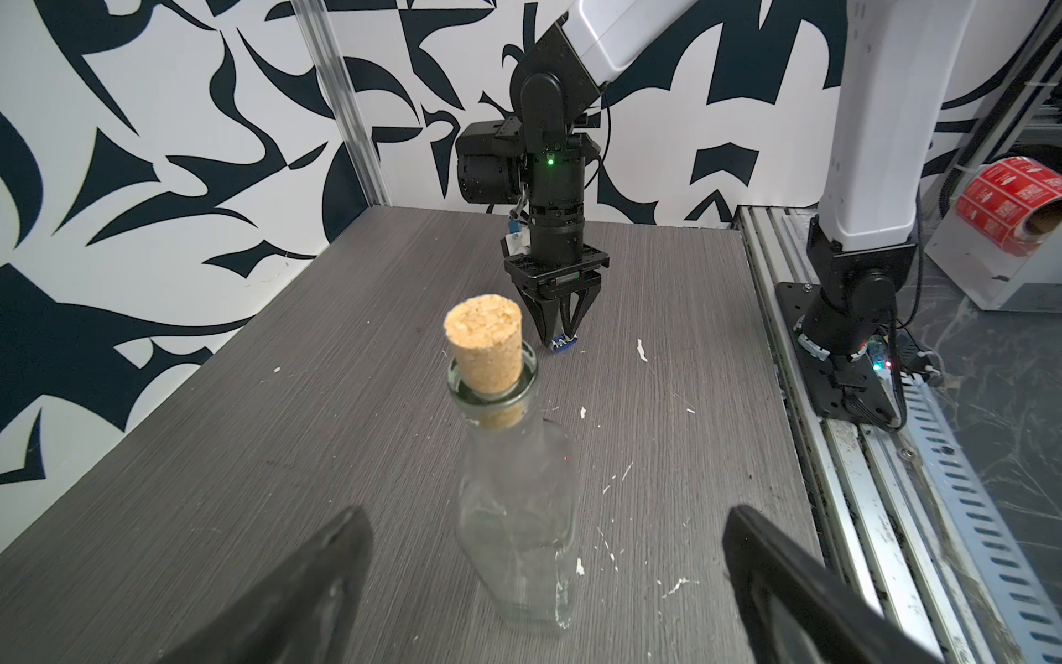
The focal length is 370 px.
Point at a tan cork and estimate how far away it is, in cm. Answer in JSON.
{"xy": [485, 345], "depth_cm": 10.2}
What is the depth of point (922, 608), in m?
0.27
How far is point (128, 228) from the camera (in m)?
0.41
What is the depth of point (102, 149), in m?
0.39
